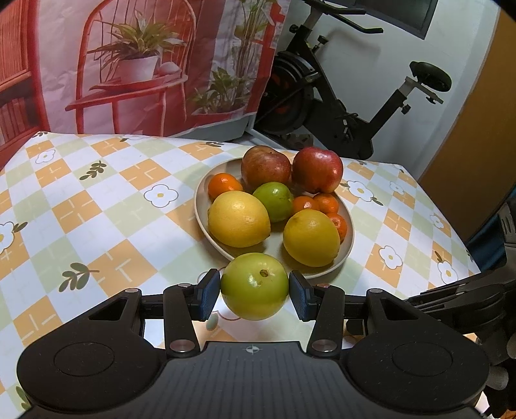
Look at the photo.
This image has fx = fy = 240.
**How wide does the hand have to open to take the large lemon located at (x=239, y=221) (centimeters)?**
5.8 cm, roughly.

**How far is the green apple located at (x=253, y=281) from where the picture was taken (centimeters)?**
Roughly 13.9 cm from the viewpoint.

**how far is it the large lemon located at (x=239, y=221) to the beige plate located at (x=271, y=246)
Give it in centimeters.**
approx 6.1 cm

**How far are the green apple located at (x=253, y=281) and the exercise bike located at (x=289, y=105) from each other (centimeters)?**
About 125.2 cm apart.

